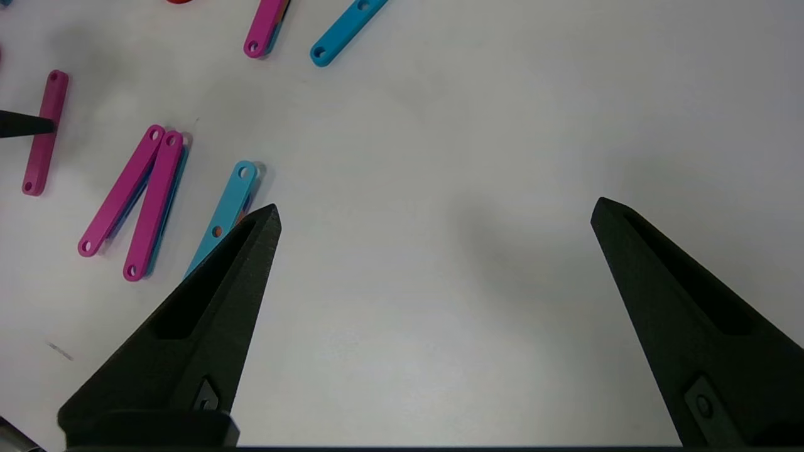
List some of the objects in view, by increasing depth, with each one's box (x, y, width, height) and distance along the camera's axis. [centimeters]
- blue plastic strip: [185, 161, 73, 116]; 31.4 cm
- blue plastic strip: [310, 0, 78, 67]; 32.0 cm

